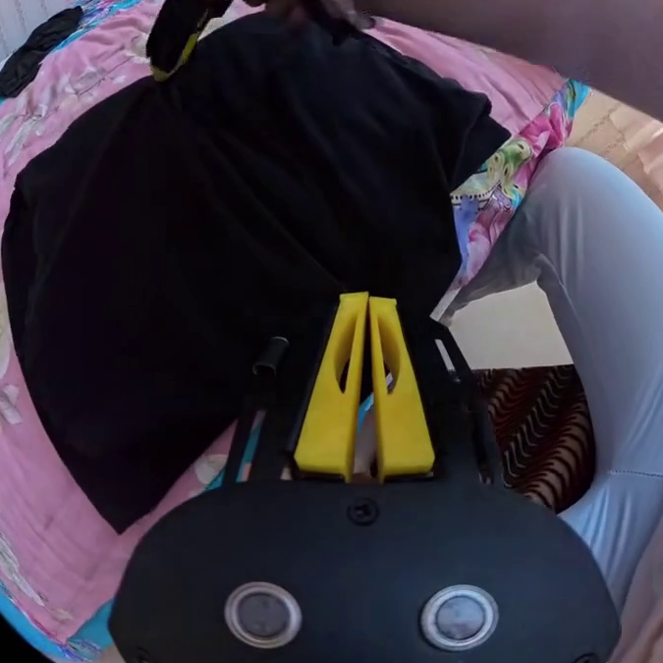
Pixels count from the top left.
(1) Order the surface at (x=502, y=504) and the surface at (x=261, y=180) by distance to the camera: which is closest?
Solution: The surface at (x=502, y=504) is the nearer one.
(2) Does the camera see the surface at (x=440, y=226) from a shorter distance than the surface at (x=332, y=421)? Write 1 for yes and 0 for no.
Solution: 0
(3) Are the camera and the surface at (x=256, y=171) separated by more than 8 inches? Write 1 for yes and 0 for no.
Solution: 0
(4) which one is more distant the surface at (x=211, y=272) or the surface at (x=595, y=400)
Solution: My answer is the surface at (x=595, y=400).
